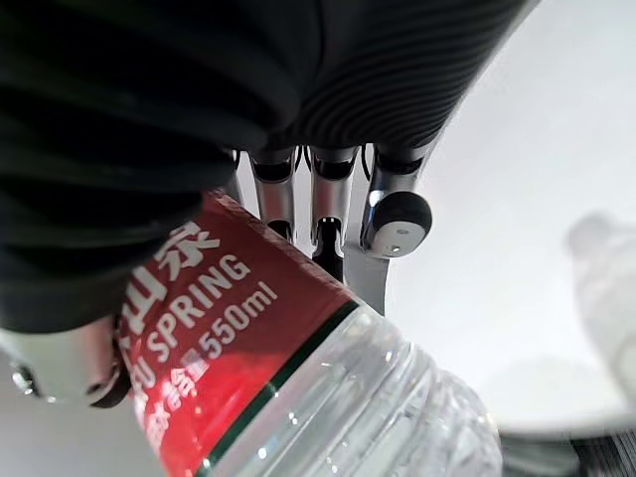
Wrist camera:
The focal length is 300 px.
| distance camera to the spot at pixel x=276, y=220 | 15 cm |
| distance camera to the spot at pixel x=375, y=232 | 12 cm |
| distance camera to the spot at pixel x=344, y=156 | 11 cm |
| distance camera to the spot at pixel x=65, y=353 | 7 cm |
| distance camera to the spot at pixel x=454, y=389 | 7 cm |
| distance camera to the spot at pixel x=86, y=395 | 8 cm |
